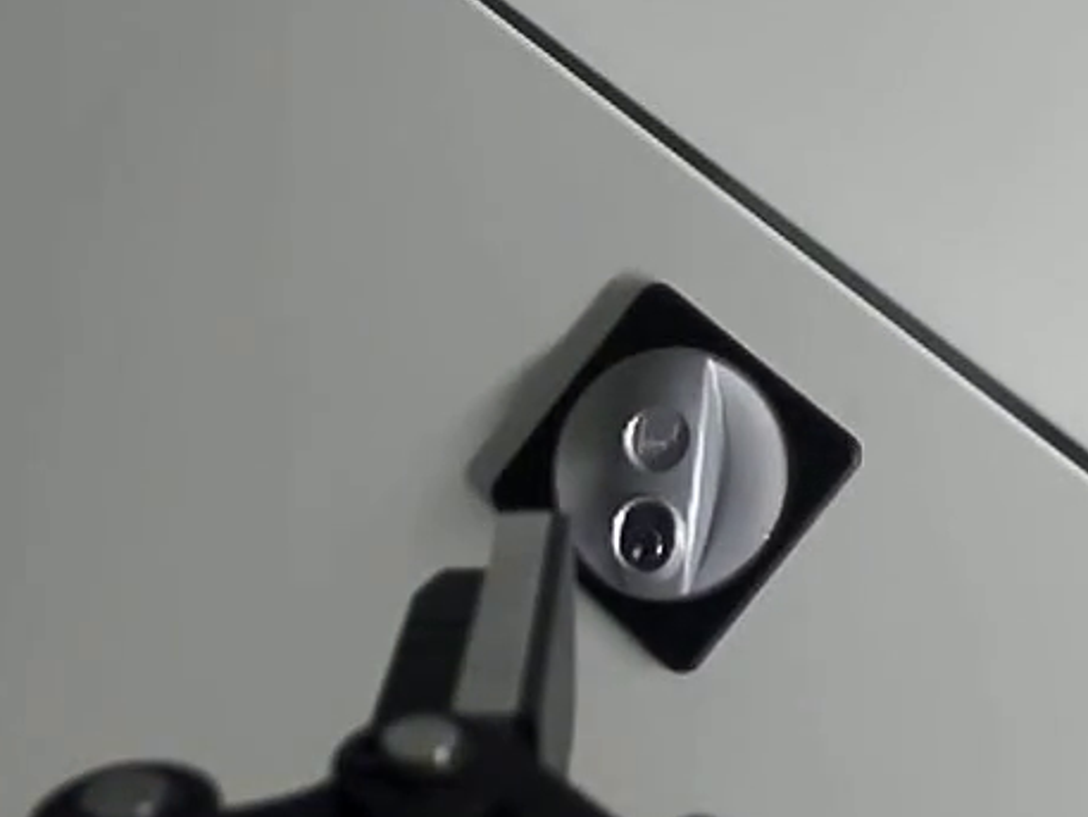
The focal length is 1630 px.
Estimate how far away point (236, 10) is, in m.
0.596
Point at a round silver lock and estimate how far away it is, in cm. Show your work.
Pixel: (674, 437)
Edge pixels: (626, 358), (717, 586)
Apparent size = √((717 - 626)² + (586 - 358)²) = 245 px
Actual size ≈ 7.8 cm
Distance = focal length × actual size / apparent size = 1630 × 7.8 / 245 = 51.9 cm
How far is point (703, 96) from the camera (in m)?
0.537
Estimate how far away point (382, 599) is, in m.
0.538
